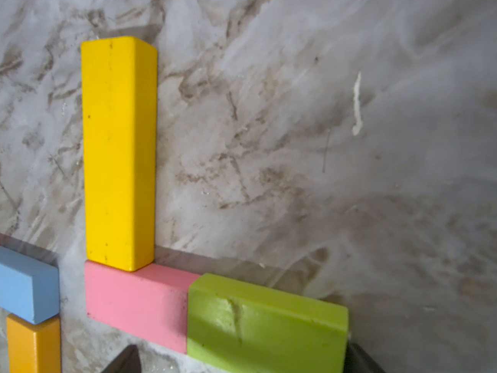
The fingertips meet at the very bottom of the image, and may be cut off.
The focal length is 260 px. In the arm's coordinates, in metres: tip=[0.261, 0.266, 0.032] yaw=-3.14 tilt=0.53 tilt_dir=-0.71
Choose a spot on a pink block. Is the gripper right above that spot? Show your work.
Pink block: pixel (137, 301)
Going straight down, the gripper lands at: (246, 356)
Error right in the image ~ -0.052 m
Error up in the image ~ 0.010 m
Image right, in the arm's axes = (cos(yaw), sin(yaw)) = (cos(-3.14), sin(-3.14)) = (-1.000, -0.002)
Image up, in the arm's axes = (-sin(yaw), cos(yaw)) = (0.002, -1.000)
Move = error right * image right + error up * image up = -0.052 * (-1.000, -0.002) + 0.010 * (0.002, -1.000) = (0.052, -0.010) m
Target = tip + move = (0.261, 0.266) + (0.052, -0.010) = (0.313, 0.256) m
Distance to move = sqrt(0.052**2 + (-0.010)**2) = 0.053 m
Lined up (within 0.02 m)? 0.053 >= 0.02, so no
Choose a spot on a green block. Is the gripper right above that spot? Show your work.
Green block: pixel (269, 334)
Going straight down, the gripper lands at: (246, 356)
Error right in the image ~ 0.009 m
Error up in the image ~ 0.010 m
Image right, in the arm's axes = (cos(yaw), sin(yaw)) = (cos(-3.14), sin(-3.14)) = (-1.000, -0.002)
Image up, in the arm's axes = (-sin(yaw), cos(yaw)) = (0.002, -1.000)
Move = error right * image right + error up * image up = 0.009 * (-1.000, -0.002) + 0.010 * (0.002, -1.000) = (-0.009, -0.010) m
Target = tip + move = (0.261, 0.266) + (-0.009, -0.010) = (0.252, 0.256) m
Distance to move = sqrt((-0.009)**2 + (-0.010)**2) = 0.013 m
Lined up (within 0.02 m)? 0.013 < 0.02, so yes
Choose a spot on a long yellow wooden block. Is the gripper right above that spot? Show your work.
Long yellow wooden block: pixel (35, 354)
Going straight down, the gripper lands at: (246, 356)
Error right in the image ~ -0.133 m
Error up in the image ~ -0.036 m
Image right, in the arm's axes = (cos(yaw), sin(yaw)) = (cos(-3.14), sin(-3.14)) = (-1.000, -0.002)
Image up, in the arm's axes = (-sin(yaw), cos(yaw)) = (0.002, -1.000)
Move = error right * image right + error up * image up = -0.133 * (-1.000, -0.002) + (-0.036) * (0.002, -1.000) = (0.133, 0.036) m
Target = tip + move = (0.261, 0.266) + (0.133, 0.036) = (0.394, 0.302) m
Distance to move = sqrt(0.133**2 + 0.036**2) = 0.138 m
Lined up (within 0.02 m)? 0.138 >= 0.02, so no
